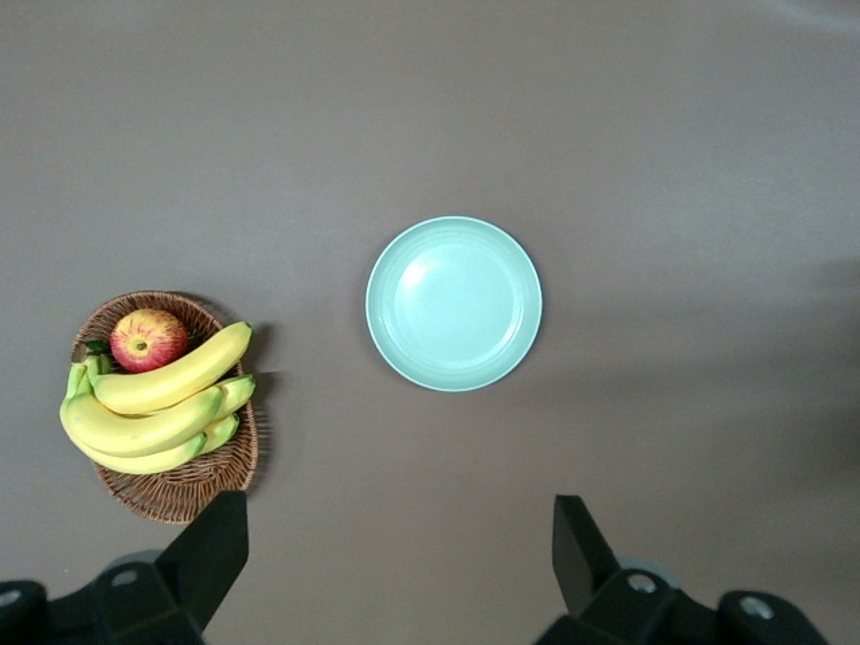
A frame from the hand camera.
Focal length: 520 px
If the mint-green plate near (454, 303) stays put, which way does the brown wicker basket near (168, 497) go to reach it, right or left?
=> right
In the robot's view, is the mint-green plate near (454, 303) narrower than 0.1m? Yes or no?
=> no
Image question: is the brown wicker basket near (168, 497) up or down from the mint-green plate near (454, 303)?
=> down
